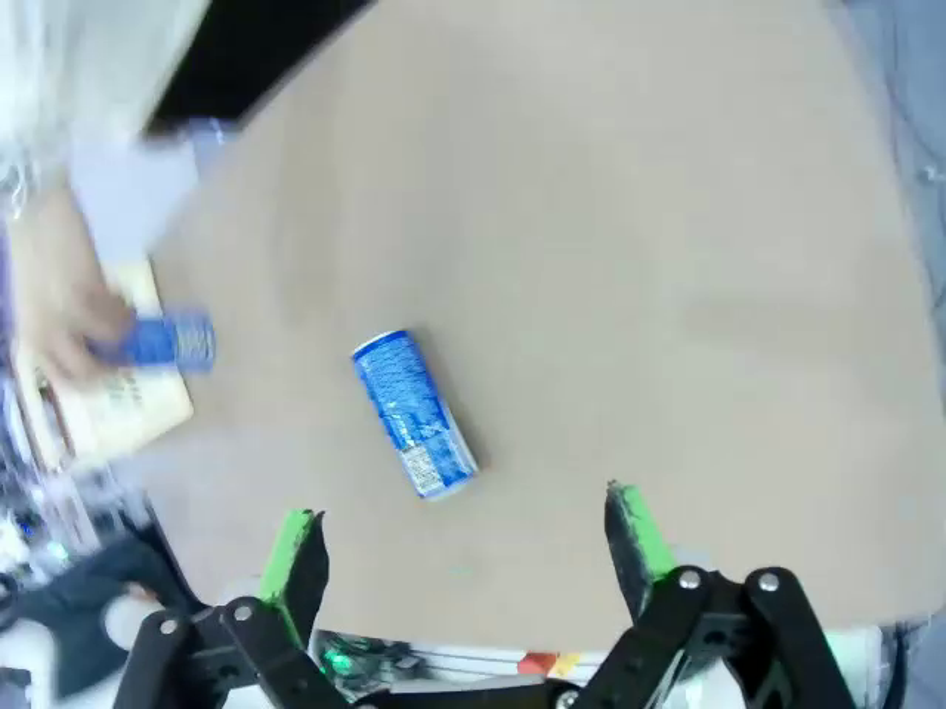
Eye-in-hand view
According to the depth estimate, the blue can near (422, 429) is 15.9 in from the camera.
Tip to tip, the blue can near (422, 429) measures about 5.2 in.
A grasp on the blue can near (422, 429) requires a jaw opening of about 2.0 in.
